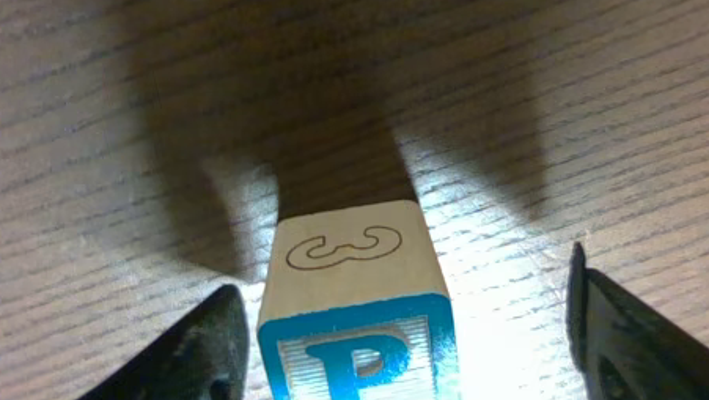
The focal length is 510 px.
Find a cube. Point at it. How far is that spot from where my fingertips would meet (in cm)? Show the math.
Where the fingertips would meet: pixel (397, 325), depth ≈ 9.5 cm
Cube: pixel (357, 339), depth ≈ 7.6 cm
Forward = object depth − fingertip depth = 7.6 − 9.5 = -1.9 cm
Right of the fingertips ≈ -0.6 cm
Down from the fingertips ≈ -0.5 cm
Distance = √(forward² + right² + down²) = √((-1.9)² + (-0.6)² + (-0.5)²) = 2.1 cm
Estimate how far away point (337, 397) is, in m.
0.080
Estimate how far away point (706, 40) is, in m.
0.099
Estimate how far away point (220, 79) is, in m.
0.092
